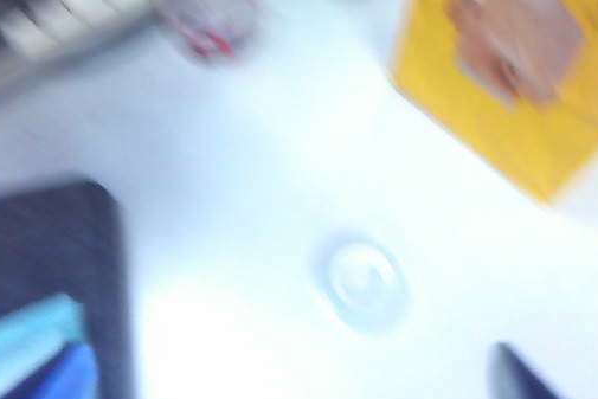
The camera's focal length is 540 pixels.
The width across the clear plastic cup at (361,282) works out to 5 cm.
